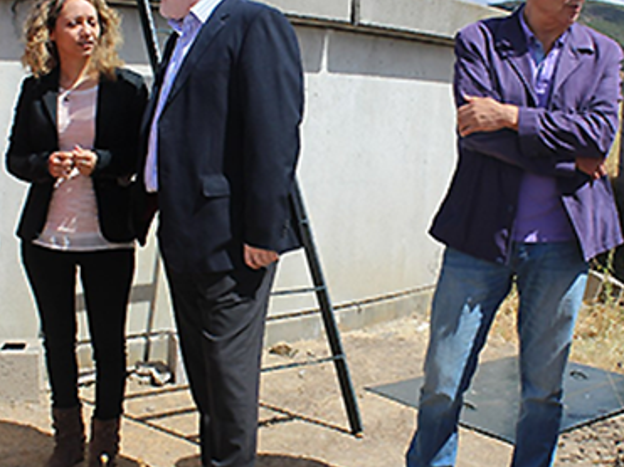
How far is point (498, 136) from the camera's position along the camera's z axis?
2.88m

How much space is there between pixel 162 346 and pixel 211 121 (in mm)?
2457

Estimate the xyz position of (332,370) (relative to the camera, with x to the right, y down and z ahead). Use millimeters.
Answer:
(116, 766, 5205)

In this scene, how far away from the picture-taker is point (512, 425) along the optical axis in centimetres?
441

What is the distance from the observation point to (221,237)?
9.71 ft

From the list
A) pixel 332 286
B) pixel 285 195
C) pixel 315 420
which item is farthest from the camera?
pixel 332 286

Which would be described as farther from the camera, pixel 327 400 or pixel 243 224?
pixel 327 400

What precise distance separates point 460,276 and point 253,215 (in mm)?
712

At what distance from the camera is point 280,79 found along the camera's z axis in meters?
2.93

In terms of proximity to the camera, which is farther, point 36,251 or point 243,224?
point 36,251

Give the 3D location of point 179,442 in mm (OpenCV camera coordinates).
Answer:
(-584, 922, 4139)

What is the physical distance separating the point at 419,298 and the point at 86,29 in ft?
11.8

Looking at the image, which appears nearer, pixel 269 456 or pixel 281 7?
pixel 269 456

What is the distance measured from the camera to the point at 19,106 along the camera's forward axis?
357cm

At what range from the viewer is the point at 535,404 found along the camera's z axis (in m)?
3.06

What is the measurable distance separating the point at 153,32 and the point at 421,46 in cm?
260

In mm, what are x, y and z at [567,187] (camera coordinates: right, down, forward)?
(825, -149, 2934)

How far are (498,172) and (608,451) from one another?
5.93 feet

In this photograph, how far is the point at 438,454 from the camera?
10.3 ft

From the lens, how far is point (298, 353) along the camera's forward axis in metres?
5.46

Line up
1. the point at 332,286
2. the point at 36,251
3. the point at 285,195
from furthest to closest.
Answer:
the point at 332,286
the point at 36,251
the point at 285,195

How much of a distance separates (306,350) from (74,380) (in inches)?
81.8

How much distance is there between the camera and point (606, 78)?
2.97m
